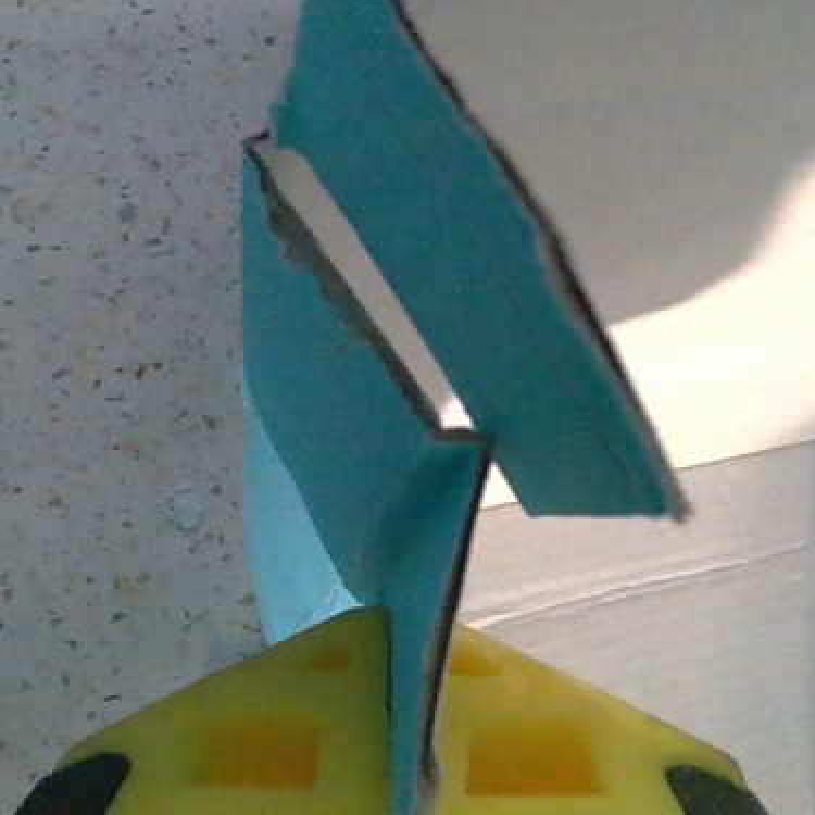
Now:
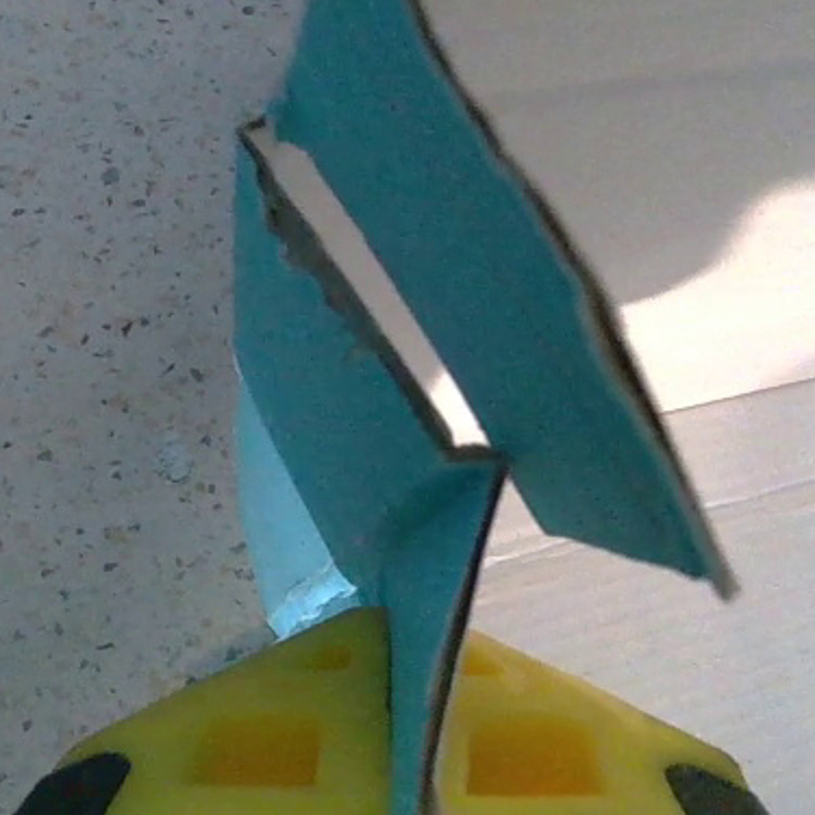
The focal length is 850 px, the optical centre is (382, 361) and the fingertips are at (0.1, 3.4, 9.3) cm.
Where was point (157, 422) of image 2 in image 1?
[169, 470]
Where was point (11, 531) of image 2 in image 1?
[21, 578]
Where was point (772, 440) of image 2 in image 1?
[780, 501]
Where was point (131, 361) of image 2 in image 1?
[144, 406]
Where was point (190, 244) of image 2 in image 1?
[205, 286]
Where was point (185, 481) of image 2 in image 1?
[195, 531]
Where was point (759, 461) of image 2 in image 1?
[765, 523]
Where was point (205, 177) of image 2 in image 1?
[222, 215]
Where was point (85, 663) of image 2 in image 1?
[92, 715]
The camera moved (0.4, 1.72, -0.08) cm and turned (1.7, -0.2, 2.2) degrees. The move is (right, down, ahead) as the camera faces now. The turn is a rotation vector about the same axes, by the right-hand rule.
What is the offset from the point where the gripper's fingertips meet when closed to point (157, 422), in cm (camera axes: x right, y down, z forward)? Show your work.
Same point in image 1: (169, 470)
Lens distortion: small
Corrected for the turn = (169, 470) rotated by (-1.7, 0.2, -2.2) degrees = (176, 504)
Shift in y = 504 - 422 = 82 px
Pixels from centre = 504 - 361 = 143 px
Depth = (focal length · move down - pixels from centre · move ahead) / shift = (850 · 1.72 - 143 · (-0.08)) / 82 = (1462 - (-11.44)) / 82 = 1473.44 / 82 = 18.0 cm
Right of the camera = (x - centre x) · depth / focal length = (157 - 382) · 18.0 / 850 = -4.8 cm
Down from the camera = (y - centre y) · depth / focal length = (422 - 361) · 18.0 / 850 = 1.3 cm
Offset = (right, down, depth) - fingertips = (-4.8, 1.3, 18.0) - (0.1, 3.4, 9.3) = (-4.9, -2.1, 8.7) cm
Between the fingers? no
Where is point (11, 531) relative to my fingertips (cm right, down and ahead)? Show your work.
Same point in image 1: (21, 578)
Lens distortion: small
Corrected for the turn = (21, 578) rotated by (-1.7, 0.2, -2.2) degrees = (31, 619)
Shift in y = 619 - 531 = 88 px
Pixels from centre = 619 - 361 = 258 px
Depth = (focal length · move down - pixels from centre · move ahead) / shift = (850 · 1.72 - 258 · (-0.08)) / 88 = (1462 - (-20.64)) / 88 = 1482.64 / 88 = 16.8 cm
Right of the camera = (x - centre x) · depth / focal length = (11 - 382) · 16.8 / 850 = -7.3 cm
Down from the camera = (y - centre y) · depth / focal length = (531 - 361) · 16.8 / 850 = 3.4 cm
Offset = (right, down, depth) - fingertips = (-7.3, 3.4, 16.8) - (0.1, 3.4, 9.3) = (-7.4, 0.0, 7.5) cm
Between the fingers? no
